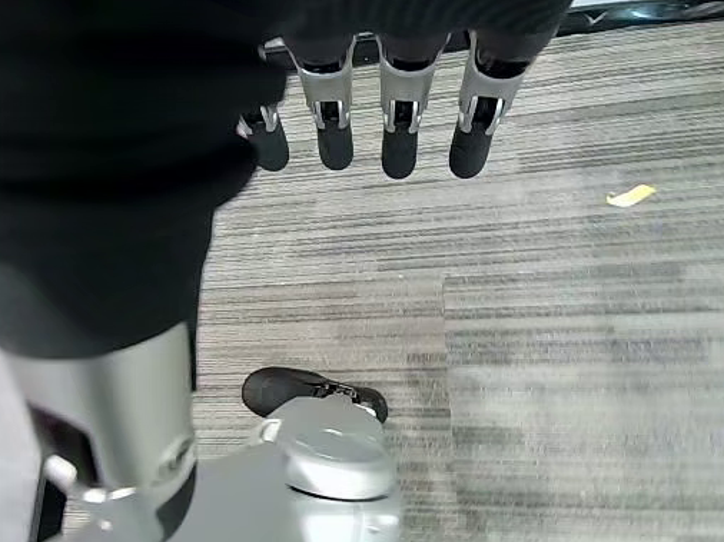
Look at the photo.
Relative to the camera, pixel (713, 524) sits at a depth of 0.512 m.
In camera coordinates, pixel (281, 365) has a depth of 0.644 m.
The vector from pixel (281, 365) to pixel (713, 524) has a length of 0.559 m.
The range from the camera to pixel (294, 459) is 0.300 m.
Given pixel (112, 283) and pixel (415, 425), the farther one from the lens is pixel (415, 425).
